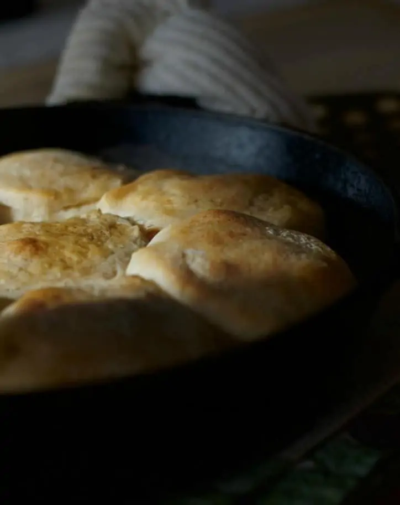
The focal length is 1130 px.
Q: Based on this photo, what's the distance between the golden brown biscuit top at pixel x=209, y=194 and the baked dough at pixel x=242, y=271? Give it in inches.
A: 3.2in
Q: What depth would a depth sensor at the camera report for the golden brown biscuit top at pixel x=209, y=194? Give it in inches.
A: 17.9in
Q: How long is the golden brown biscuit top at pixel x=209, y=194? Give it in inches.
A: 3.4in
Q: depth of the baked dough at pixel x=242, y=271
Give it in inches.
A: 15.0in
